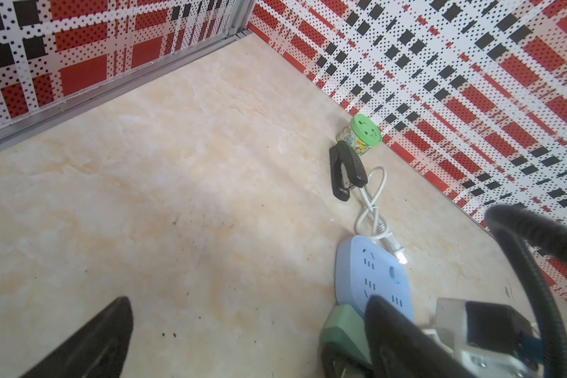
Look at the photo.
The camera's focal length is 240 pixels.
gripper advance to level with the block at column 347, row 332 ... 8.7 centimetres
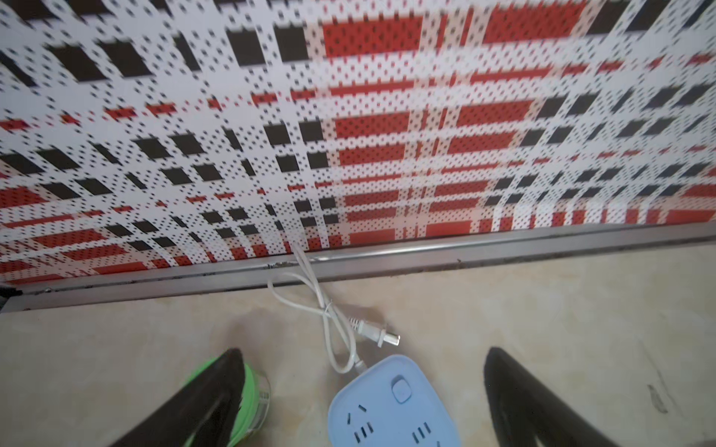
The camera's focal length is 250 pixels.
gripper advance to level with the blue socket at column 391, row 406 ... 6.9 centimetres
